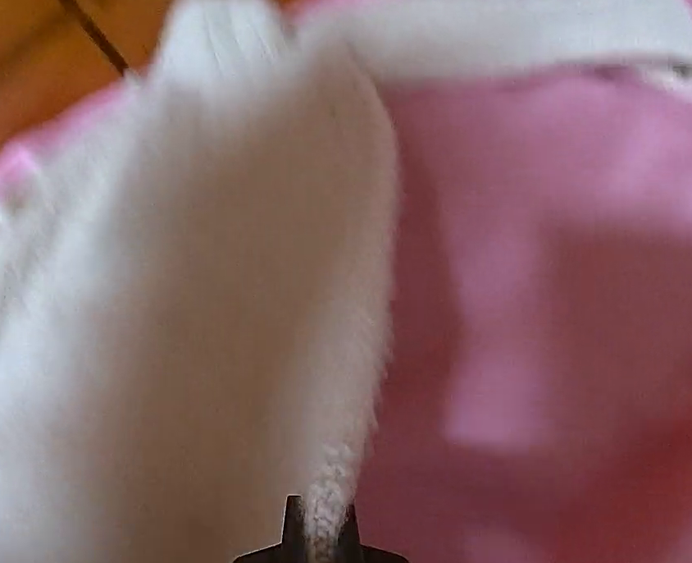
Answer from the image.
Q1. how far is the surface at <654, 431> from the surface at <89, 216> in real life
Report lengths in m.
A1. 0.337 m

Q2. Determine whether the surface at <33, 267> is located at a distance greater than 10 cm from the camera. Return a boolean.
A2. True

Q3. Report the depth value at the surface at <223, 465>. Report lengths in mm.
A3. 177 mm

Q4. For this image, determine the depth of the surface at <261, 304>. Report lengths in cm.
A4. 21.8 cm

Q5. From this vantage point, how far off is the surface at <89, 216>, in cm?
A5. 30.9 cm

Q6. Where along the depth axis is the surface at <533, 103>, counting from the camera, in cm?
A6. 25.6 cm

